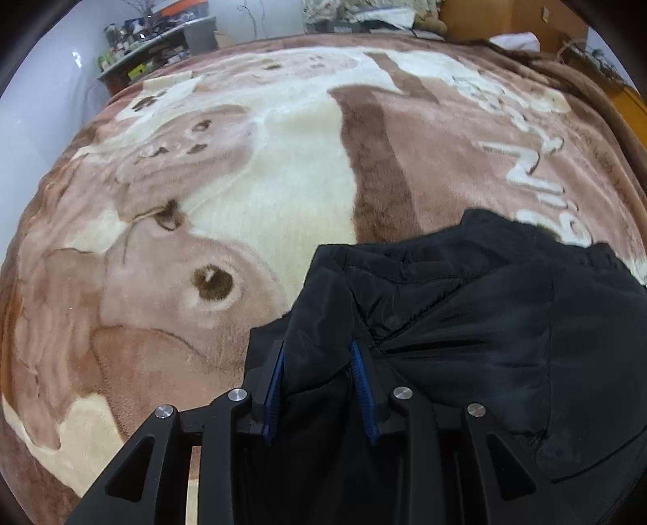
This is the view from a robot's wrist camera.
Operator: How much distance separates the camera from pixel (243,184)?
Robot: 23.4 cm.
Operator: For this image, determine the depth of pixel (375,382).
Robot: 8.4 cm.
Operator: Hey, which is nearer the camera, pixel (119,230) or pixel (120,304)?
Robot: Pixel (120,304).
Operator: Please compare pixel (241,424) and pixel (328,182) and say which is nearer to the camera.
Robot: Pixel (241,424).
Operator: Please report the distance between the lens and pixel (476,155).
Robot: 24.1 cm.
